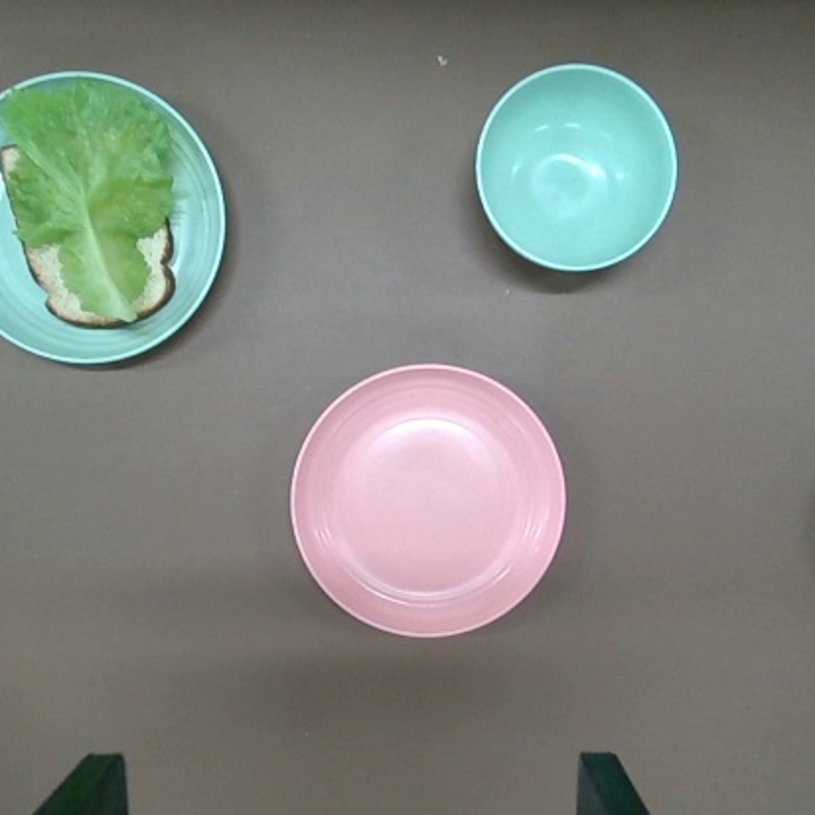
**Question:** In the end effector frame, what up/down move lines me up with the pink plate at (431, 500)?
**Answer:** up 1.3 cm

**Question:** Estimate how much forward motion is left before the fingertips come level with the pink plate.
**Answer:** approx. 41.2 cm

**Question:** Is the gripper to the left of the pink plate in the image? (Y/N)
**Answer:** Y

